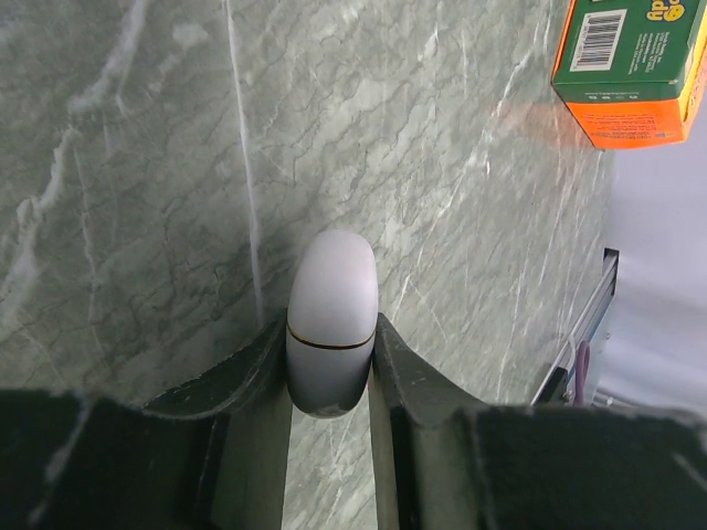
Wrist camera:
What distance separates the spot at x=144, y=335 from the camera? That's 11.5 centimeters.
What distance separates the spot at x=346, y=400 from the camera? That's 12.2 centimeters.
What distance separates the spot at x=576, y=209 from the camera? That's 37.9 centimeters.
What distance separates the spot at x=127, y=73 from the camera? That's 9.7 centimeters.
